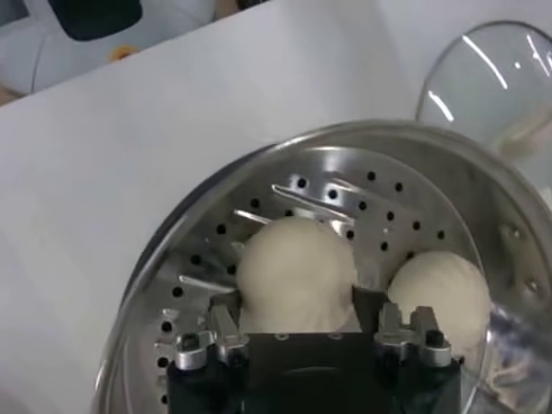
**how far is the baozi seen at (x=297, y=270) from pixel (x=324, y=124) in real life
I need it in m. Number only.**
0.240

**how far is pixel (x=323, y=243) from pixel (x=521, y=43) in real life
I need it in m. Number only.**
0.459

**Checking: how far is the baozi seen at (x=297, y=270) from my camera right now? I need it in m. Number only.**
0.221

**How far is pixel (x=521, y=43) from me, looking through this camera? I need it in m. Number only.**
0.485

